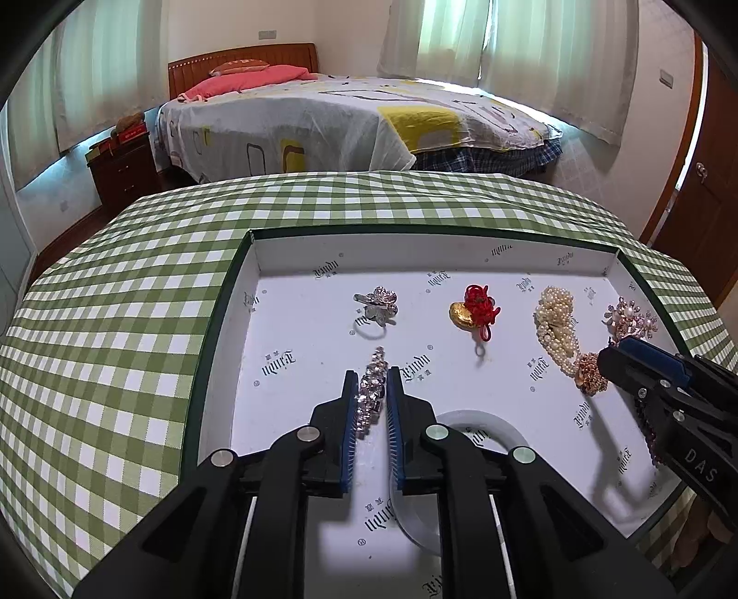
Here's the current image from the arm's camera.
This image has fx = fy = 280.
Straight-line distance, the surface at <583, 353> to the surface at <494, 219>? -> 6.1 inches
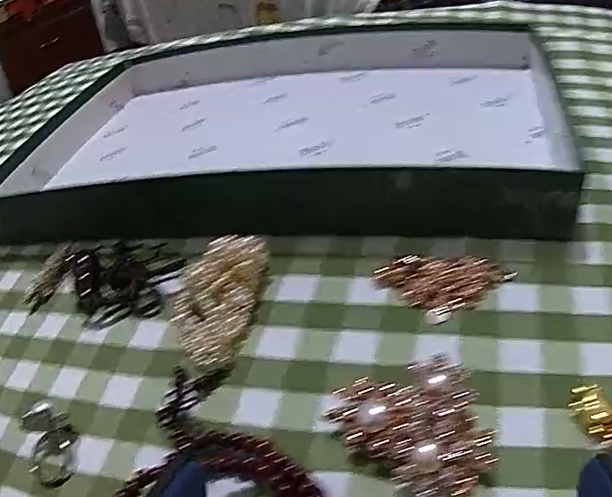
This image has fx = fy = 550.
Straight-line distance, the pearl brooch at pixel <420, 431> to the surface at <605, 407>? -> 2.4 inches
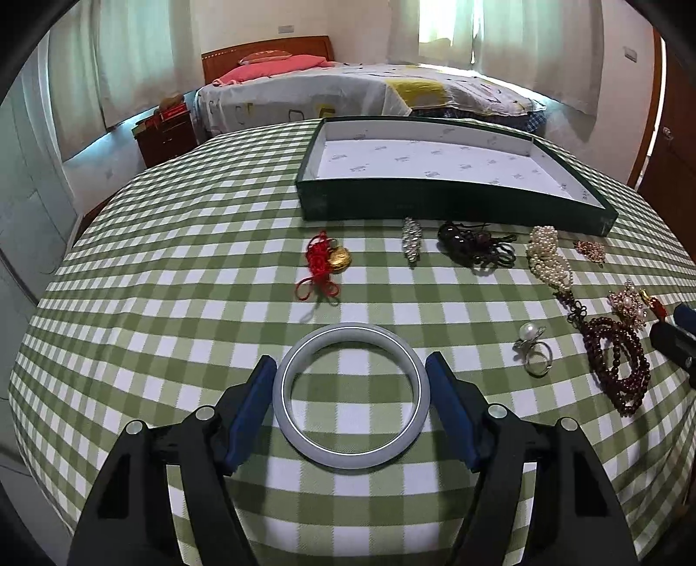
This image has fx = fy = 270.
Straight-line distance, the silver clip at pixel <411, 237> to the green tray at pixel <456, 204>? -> 2.0 inches
